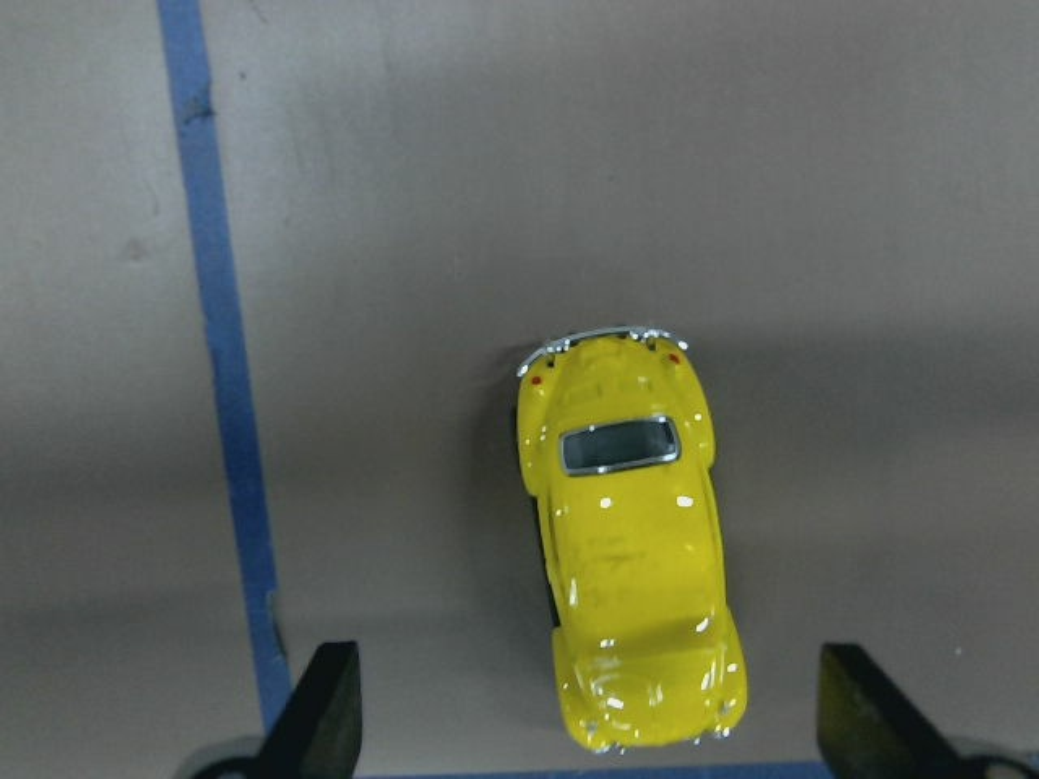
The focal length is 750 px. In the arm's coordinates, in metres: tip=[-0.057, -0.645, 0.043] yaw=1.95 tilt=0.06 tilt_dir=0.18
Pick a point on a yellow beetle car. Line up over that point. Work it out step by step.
Yellow beetle car: pixel (614, 434)
Spot straight below the gripper: (578, 629)
Error right in the picture ≈ 0.009 m
Error up in the picture ≈ 0.046 m
Picture right, in the arm's axes = (cos(yaw), sin(yaw)) = (cos(1.95), sin(1.95)) = (-0.370, 0.929)
Picture up, in the arm's axes = (-sin(yaw), cos(yaw)) = (-0.929, -0.370)
Move = error right × picture right + error up × picture up = 0.009 × (-0.370, 0.929) + 0.046 × (-0.929, -0.370) = (-0.046, -0.009) m
New position = tip + move = (-0.057, -0.645) + (-0.046, -0.009) = (-0.103, -0.654) m
Distance to move = √((-0.046)² + (-0.009)²) = 0.047 m
Lined up already (within 0.02 m)? 0.047 ≥ 0.02, so no
